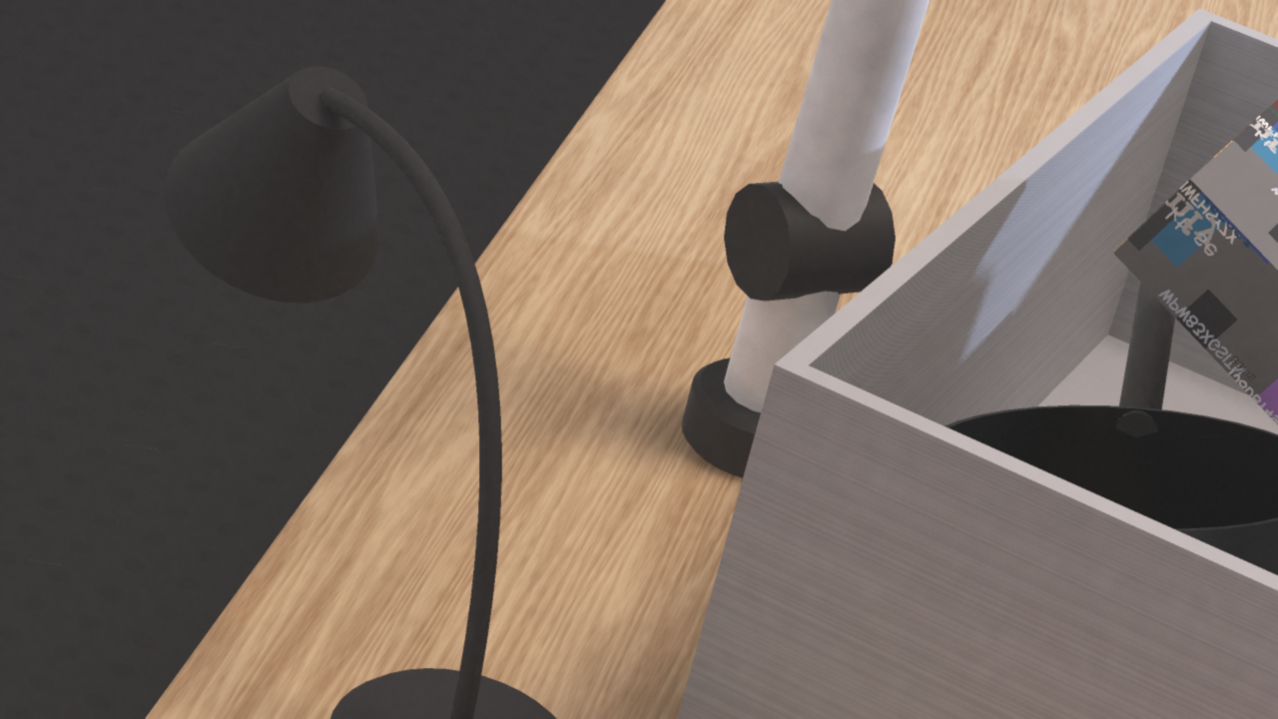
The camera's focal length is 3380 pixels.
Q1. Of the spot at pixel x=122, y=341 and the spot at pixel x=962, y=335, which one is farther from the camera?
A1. The spot at pixel x=122, y=341, by depth.

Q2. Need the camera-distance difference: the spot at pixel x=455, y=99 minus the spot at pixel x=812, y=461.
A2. The gap is 8.4 feet.

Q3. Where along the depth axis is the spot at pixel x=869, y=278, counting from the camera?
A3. I'd say 6.0 feet.

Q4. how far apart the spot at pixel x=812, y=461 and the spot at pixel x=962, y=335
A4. Roughly 0.9 feet.

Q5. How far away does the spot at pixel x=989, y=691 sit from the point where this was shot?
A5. Roughly 5.0 feet from the viewpoint.

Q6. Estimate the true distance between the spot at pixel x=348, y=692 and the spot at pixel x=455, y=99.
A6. They're about 8.4 feet apart.

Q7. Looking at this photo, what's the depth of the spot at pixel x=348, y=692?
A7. Approximately 5.2 feet.

